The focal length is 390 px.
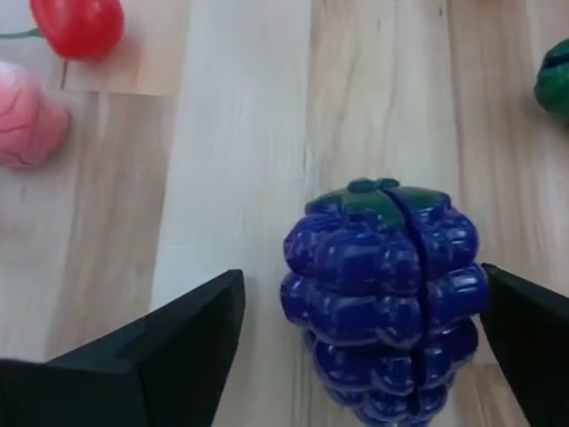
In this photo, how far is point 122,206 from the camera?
12.6 centimetres

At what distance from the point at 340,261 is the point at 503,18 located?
134 millimetres

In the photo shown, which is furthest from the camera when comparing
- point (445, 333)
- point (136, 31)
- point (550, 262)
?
point (136, 31)

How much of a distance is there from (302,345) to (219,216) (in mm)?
48

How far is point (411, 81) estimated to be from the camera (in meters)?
0.137

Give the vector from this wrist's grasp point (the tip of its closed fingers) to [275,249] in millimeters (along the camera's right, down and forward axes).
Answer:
(-24, -9, 14)

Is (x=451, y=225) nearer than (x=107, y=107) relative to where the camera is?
Yes

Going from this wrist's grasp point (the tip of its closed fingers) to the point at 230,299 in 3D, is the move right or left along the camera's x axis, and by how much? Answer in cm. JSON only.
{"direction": "left", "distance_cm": 3.4}

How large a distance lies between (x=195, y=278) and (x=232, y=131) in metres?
0.050

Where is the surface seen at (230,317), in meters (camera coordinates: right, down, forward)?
(-0.013, 0.025, 0.095)

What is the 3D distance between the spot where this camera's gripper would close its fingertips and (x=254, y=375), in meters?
0.040

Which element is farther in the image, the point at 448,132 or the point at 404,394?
the point at 448,132

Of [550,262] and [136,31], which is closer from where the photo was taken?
[550,262]

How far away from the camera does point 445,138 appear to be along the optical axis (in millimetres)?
132

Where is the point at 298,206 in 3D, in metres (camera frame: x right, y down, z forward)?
(0.005, -0.002, 0.126)

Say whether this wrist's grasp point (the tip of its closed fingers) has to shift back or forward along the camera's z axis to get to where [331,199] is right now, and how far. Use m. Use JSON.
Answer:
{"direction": "back", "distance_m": 0.019}

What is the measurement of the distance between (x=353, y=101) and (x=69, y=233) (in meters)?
0.102

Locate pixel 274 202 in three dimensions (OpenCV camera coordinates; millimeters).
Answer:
(-3, -4, 126)

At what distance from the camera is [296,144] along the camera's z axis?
13.1cm

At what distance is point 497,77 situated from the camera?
13.8 cm

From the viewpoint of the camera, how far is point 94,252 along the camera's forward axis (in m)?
0.122

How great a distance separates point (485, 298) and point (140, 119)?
0.386 feet

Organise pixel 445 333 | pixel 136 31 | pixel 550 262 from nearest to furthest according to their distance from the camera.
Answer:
pixel 445 333 → pixel 550 262 → pixel 136 31

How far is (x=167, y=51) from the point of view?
14.1cm

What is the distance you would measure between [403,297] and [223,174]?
2.96 inches

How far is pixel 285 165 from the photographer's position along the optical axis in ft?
0.424

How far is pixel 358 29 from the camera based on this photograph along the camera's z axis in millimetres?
143
